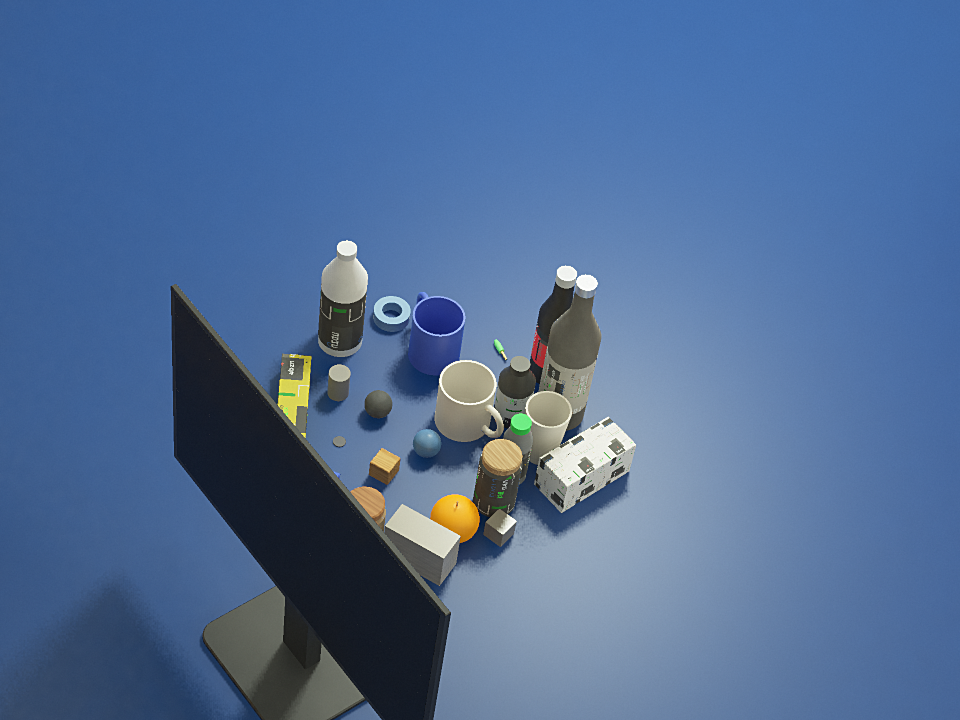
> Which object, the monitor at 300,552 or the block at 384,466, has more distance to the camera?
block
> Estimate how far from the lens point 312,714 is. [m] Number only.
2.84
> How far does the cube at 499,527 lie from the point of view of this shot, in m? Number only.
3.04
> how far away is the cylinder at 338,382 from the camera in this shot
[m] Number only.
3.16
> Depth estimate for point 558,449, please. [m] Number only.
3.09
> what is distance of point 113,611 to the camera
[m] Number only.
2.92
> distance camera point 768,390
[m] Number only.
3.30
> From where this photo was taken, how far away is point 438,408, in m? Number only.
3.15
